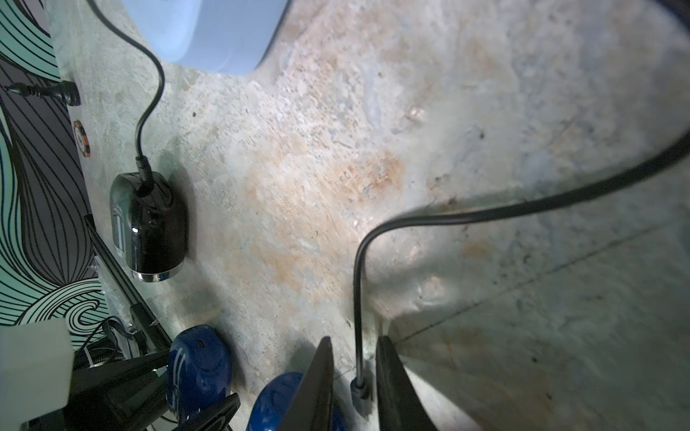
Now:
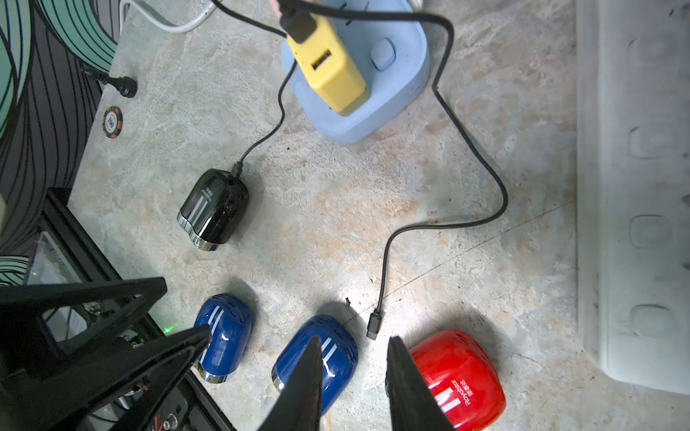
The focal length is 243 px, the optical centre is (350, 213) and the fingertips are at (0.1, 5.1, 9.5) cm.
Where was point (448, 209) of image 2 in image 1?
[480, 162]
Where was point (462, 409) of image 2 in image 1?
out of view
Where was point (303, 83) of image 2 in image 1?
out of view
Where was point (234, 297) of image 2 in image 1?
[208, 329]
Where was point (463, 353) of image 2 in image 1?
out of view
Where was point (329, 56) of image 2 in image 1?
out of view
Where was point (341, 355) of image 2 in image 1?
out of view
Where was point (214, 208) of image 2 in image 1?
[132, 230]
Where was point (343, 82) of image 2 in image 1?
out of view
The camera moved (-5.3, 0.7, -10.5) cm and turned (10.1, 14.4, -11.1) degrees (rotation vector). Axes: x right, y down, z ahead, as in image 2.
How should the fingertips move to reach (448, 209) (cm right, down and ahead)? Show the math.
In image 1: (480, 162)
Lens distortion: small
Corrected for the turn = (480, 162) rotated by (-10.1, -14.4, 11.1) degrees = (411, 226)
Parallax in x = 411 - 448 = -37 px
Pixels from centre = 411 - 350 = 61 px
Depth = (focal length · move right - pixels from centre · move ahead) / parallax = (243 · (-5.3) - 61 · (-10.5)) / (-37) = (-1287.9 - (-640.5)) / (-37) = -647.4 / (-37) = 17.5 cm
Right of the camera = (x - centre x) · depth / focal length = (448 - 350) · 17.5 / 243 = 7.1 cm
Down from the camera = (y - centre y) · depth / focal length = (209 - 213) · 17.5 / 243 = -0.3 cm
From the fingertips = (right, down, depth) - fingertips = (7.1, -0.3, 17.5) - (0.1, 5.1, 9.5) = (7.0, -5.4, 8.0) cm
Between the fingers? no
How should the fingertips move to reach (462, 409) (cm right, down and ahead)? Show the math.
In image 1: out of view, so can't triangulate
Estimated depth ≈ 14.6 cm
Right of the camera ≈ 6.7 cm
Down from the camera ≈ 11.0 cm
From the fingertips = (right, down, depth) - fingertips = (6.7, 11.0, 14.6) - (0.1, 5.1, 9.5) = (6.6, 5.9, 5.1) cm
Between the fingers? no
